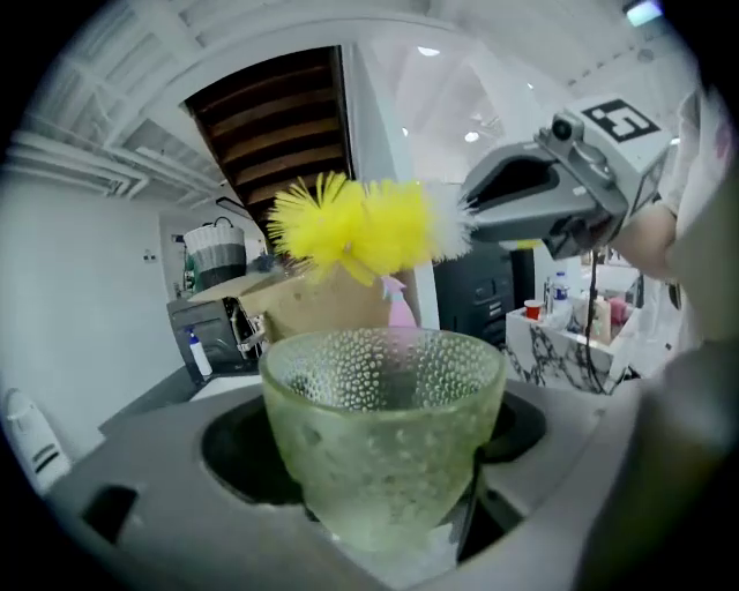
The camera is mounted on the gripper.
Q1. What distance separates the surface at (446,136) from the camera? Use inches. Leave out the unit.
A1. 81.7

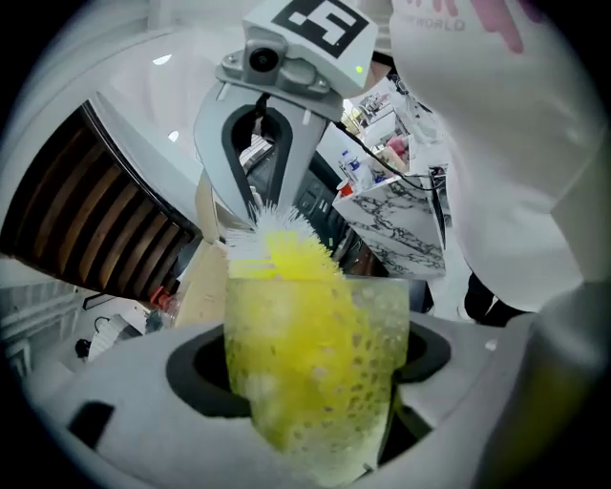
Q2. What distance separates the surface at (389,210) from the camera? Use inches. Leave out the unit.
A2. 24.4

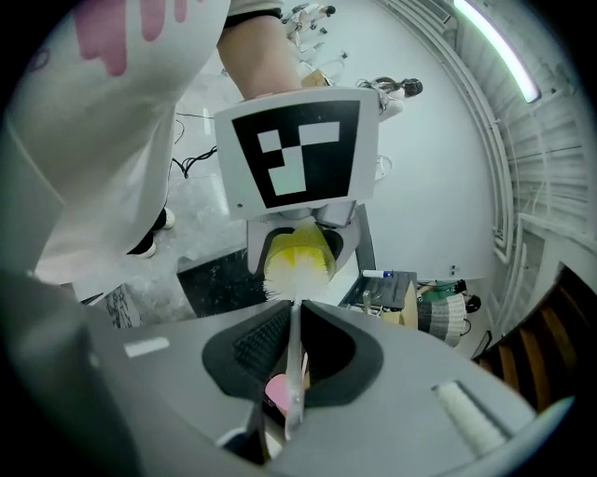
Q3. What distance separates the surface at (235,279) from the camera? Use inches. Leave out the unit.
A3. 10.7

